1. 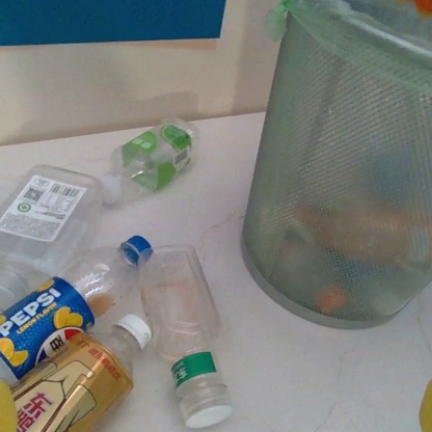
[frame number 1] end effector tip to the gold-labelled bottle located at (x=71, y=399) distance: 219 millimeters.
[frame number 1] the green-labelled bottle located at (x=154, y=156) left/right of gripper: Left.
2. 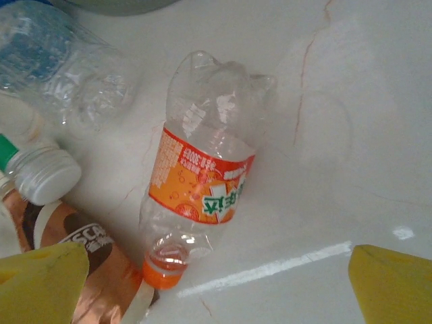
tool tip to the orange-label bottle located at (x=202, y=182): 52 millimeters.
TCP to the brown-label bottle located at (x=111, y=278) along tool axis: 50 millimeters.
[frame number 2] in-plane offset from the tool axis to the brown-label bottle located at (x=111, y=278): 69 millimeters left, 74 millimeters down.
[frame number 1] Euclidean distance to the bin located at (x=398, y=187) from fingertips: 247 millimeters.
